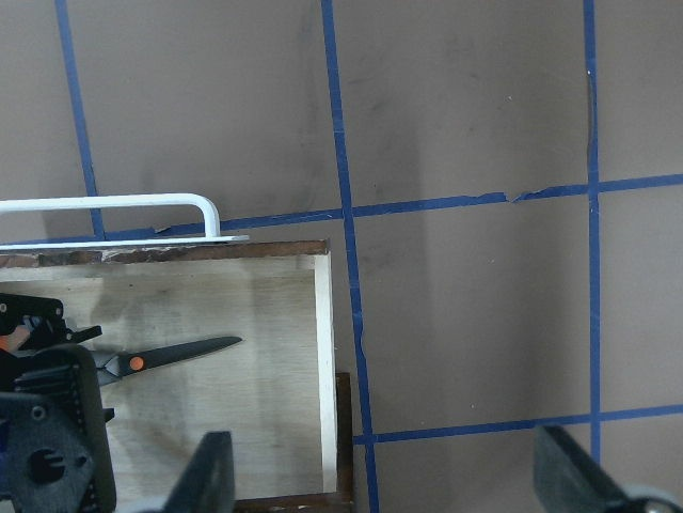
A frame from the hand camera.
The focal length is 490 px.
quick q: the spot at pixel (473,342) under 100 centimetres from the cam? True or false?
true

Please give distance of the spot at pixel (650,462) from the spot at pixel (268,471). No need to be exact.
Looks like 41 centimetres.

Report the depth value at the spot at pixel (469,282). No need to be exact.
Close to 49 centimetres.

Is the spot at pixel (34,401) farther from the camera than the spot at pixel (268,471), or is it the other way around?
Farther: the spot at pixel (268,471)

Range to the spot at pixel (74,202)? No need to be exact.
Roughly 33 centimetres.

